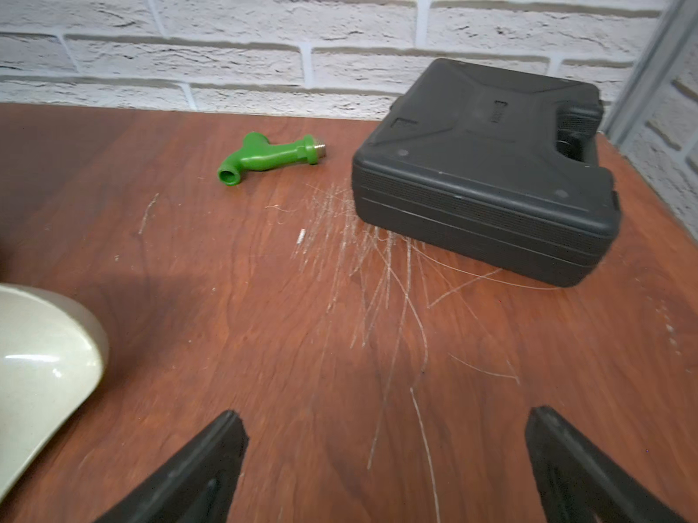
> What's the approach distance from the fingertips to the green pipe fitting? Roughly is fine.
Around 242mm forward.
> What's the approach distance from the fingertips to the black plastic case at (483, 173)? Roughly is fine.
Around 143mm forward.
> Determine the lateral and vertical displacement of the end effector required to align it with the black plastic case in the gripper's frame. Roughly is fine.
Approximately 63mm to the right and 46mm up.
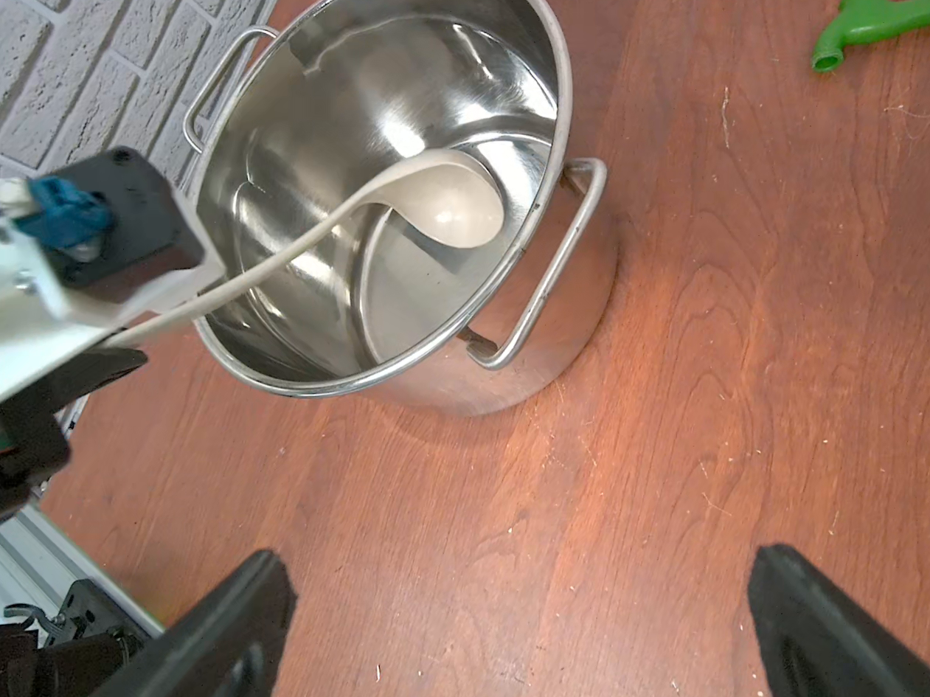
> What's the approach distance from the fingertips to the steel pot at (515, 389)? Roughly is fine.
Around 225mm forward.
